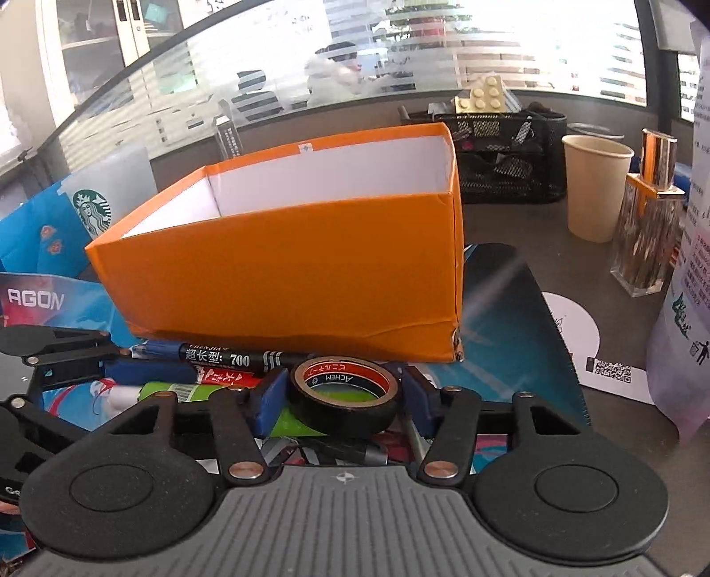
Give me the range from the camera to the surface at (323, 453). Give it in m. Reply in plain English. The camera sees the surface at (323, 453) at a depth of 0.156 m.
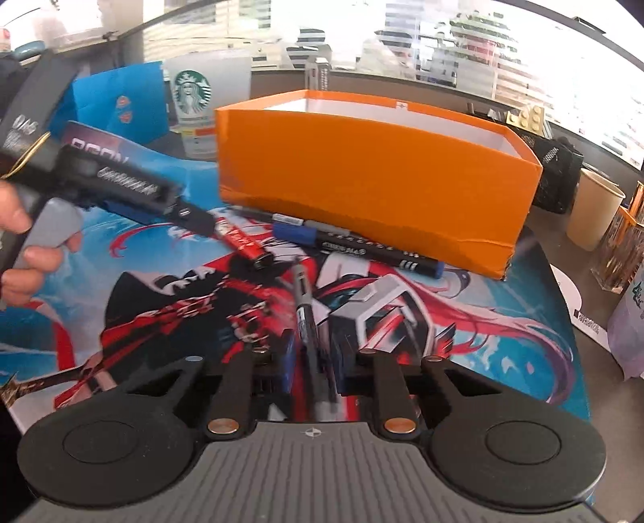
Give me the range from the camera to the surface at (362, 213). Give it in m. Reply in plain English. The camera sees the surface at (362, 213) at a depth of 0.239 m.
